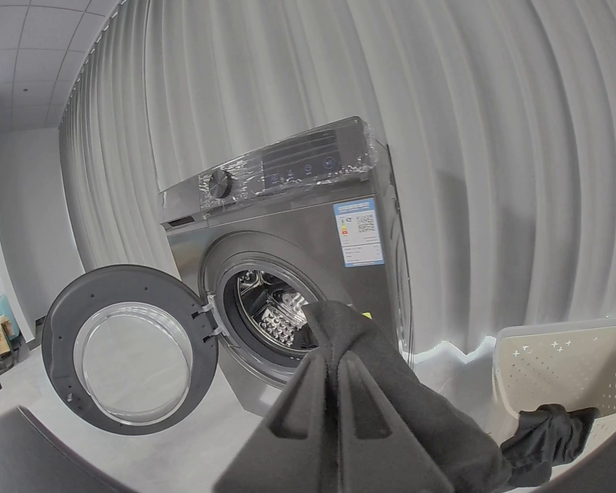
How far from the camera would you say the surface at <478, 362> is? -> Roughly 69.0 cm.
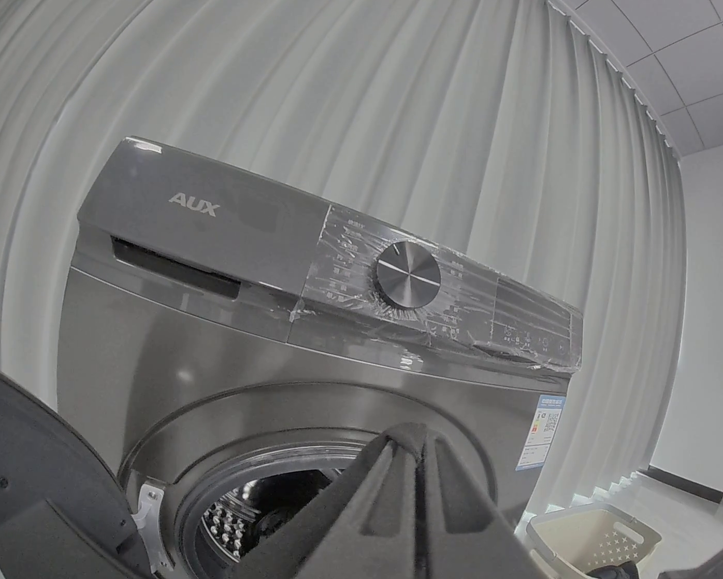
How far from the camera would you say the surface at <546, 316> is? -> Roughly 28.2 cm.
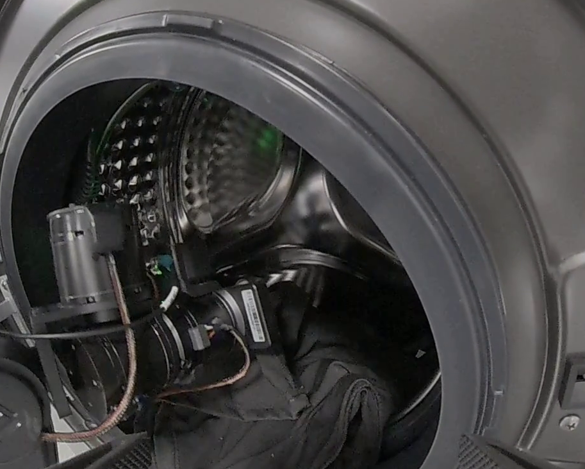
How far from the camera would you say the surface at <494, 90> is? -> Roughly 7.5 cm.
